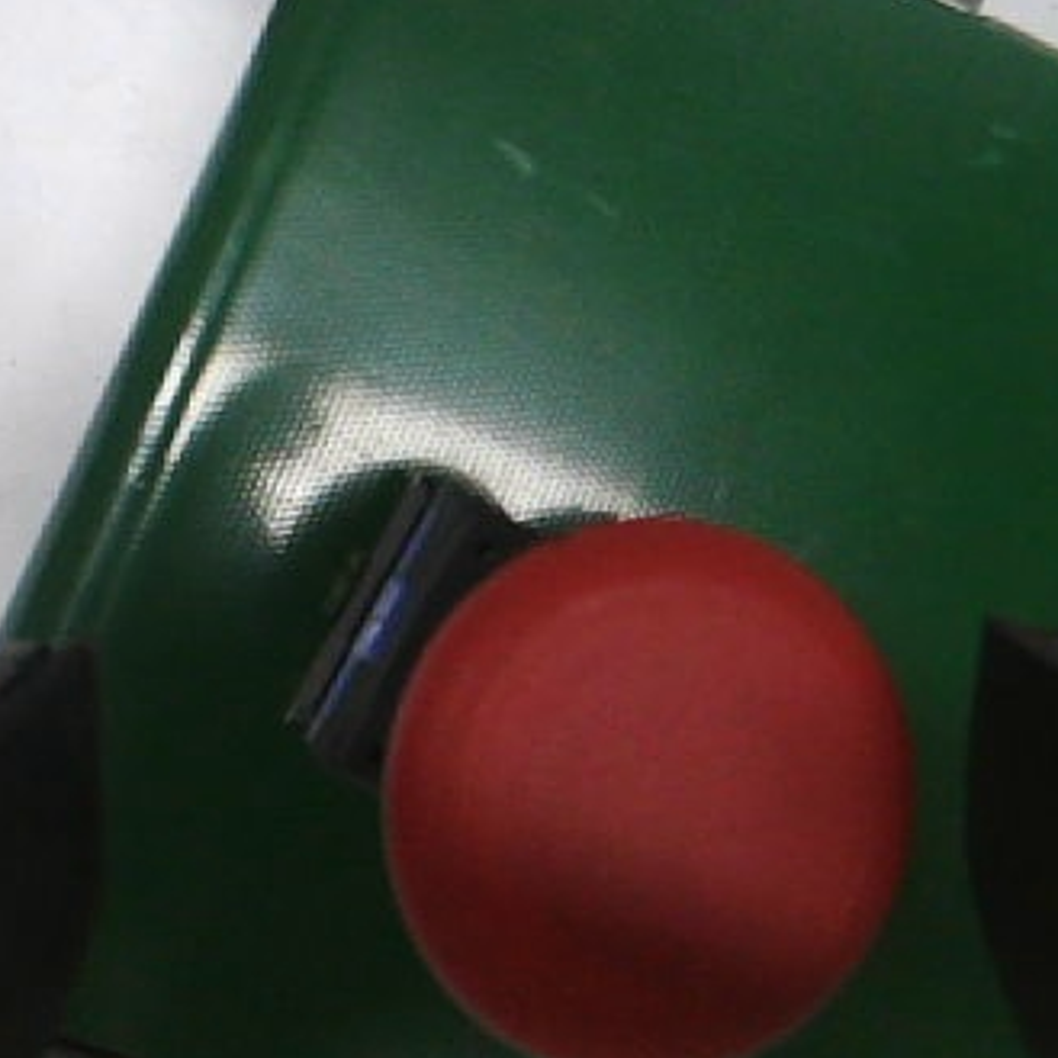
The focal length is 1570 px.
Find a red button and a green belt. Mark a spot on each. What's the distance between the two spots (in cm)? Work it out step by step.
Red button: pixel (651, 792), depth ≈ 11.7 cm
Green belt: pixel (792, 223), depth ≈ 19.2 cm
Offset across the image ≈ 5.4 cm
Depth offset = 19.2 − 11.7 = 7.5 cm
Distance = √(offset across the image² + depth offset²) = √(5.4² + 7.5²) = 9.2 cm
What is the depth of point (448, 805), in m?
0.12
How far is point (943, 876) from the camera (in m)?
0.19
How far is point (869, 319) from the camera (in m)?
0.19
